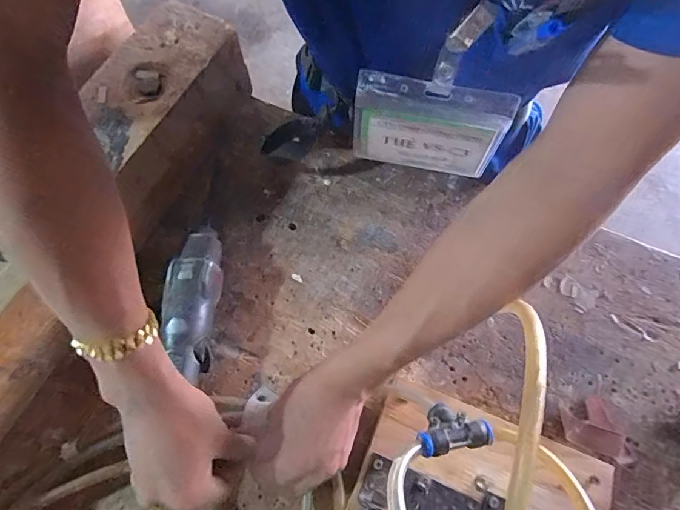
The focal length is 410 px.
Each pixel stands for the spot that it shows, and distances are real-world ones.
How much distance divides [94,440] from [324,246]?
0.291 metres

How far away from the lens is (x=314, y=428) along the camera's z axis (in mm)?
328

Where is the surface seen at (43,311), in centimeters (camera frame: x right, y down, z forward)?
(-26.6, 5.1, 37.2)

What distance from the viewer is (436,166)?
1.071 feet

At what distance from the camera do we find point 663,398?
0.420 m

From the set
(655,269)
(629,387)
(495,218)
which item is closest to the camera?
(495,218)

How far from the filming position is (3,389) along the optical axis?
0.367m

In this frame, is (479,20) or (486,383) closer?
(479,20)

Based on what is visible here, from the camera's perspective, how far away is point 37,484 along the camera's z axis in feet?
1.174

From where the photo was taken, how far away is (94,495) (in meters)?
0.369

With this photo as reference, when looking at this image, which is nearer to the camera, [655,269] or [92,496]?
[92,496]

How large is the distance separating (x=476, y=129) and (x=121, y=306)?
26.3cm

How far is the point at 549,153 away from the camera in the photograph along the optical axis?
25.3 cm

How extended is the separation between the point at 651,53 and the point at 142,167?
412 millimetres

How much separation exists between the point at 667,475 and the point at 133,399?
47.8cm

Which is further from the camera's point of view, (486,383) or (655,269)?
(655,269)

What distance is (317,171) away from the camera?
1.710 feet

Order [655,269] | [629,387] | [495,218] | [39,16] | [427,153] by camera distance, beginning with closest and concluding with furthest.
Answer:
[39,16]
[495,218]
[427,153]
[629,387]
[655,269]

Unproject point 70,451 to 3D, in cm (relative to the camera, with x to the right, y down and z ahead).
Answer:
(-24.3, 17.7, 37.2)

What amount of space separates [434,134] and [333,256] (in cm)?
21.7

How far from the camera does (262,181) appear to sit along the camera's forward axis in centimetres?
51.1

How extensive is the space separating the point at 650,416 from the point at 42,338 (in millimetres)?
593

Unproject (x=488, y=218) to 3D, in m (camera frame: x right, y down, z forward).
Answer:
(0.100, -0.025, 0.280)
